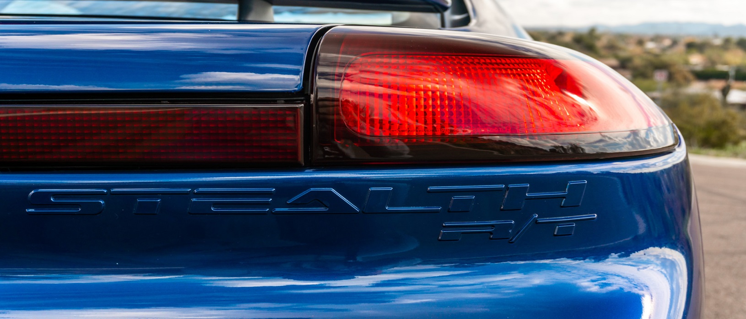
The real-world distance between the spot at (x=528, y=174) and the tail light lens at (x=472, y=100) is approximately 10.5 cm.
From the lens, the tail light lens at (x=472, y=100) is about 83.4 cm away.
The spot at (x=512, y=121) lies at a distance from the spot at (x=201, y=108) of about 35.5 cm.
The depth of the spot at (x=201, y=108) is 80.7 cm.
